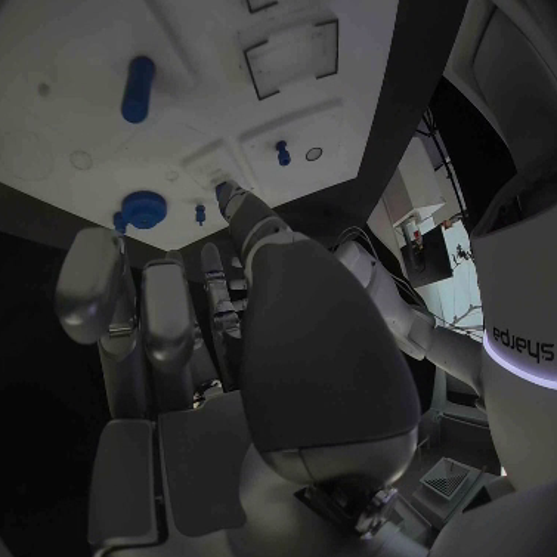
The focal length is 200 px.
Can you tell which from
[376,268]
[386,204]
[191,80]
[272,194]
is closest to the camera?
[191,80]

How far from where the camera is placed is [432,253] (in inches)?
57.70

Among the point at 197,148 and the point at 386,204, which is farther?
the point at 386,204

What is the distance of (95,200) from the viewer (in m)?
0.17

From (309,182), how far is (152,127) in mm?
227

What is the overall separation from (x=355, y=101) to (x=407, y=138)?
0.15m

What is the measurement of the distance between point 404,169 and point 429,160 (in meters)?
0.38

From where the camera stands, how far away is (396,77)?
5.92 inches

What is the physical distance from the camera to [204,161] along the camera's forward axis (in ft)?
0.63

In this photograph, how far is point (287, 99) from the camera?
0.15 meters

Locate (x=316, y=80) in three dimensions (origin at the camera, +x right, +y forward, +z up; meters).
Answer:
(0.034, 0.127, 0.125)

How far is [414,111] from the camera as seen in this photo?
20.0cm

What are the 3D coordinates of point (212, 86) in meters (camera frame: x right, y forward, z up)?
(-0.050, 0.123, 0.122)

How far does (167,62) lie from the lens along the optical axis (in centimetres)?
8.5

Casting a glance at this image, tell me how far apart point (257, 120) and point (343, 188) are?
230 mm

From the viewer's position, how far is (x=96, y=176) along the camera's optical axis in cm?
14.0

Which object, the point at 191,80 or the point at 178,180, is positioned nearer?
the point at 191,80

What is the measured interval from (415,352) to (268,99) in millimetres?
624

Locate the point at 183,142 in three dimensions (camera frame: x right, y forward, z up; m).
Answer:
(-0.090, 0.161, 0.106)

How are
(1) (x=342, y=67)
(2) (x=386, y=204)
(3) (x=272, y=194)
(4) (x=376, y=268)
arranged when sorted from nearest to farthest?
(1) (x=342, y=67) < (3) (x=272, y=194) < (4) (x=376, y=268) < (2) (x=386, y=204)

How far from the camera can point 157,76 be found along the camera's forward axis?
0.291 ft

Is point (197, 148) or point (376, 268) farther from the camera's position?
point (376, 268)

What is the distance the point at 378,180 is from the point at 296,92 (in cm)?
28.2
